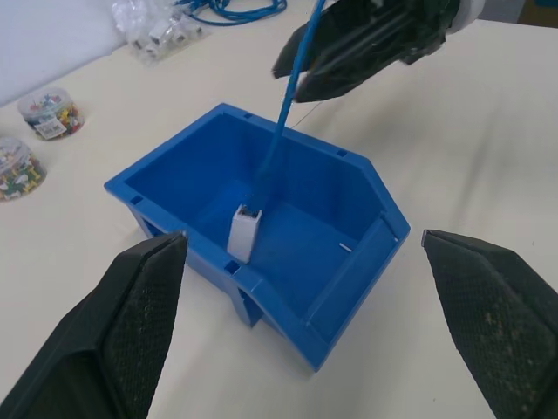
Is the camera more than 0.2 m away from the white coupler at pixel (245, 230)?
Answer: yes
Which object, the point at (386, 216) or the point at (31, 98), has more distance to the camera?
Answer: point at (31, 98)
Going by depth from the camera, is the point at (208, 130) the nearer one relative to the point at (292, 388)?
Answer: no
